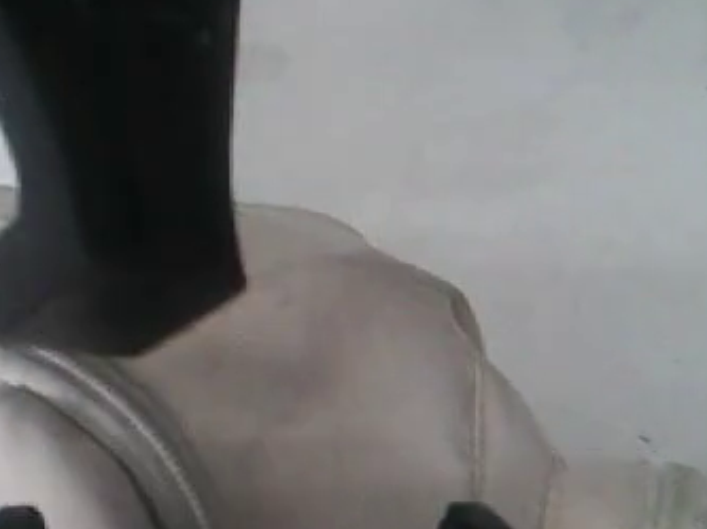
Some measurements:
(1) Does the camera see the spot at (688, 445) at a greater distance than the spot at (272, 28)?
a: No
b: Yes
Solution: a
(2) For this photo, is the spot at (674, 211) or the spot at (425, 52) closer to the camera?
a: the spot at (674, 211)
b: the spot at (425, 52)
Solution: a
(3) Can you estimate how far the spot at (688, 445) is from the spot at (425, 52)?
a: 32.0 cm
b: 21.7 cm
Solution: b
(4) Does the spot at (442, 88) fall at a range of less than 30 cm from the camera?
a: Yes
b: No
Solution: b
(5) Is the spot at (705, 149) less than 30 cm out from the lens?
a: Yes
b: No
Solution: b
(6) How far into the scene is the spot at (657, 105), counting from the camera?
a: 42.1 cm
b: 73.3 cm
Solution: a
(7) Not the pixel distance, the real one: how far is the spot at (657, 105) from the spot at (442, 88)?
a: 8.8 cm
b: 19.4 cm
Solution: a
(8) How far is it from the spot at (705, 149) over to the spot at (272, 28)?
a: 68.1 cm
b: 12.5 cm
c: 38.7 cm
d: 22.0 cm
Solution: d
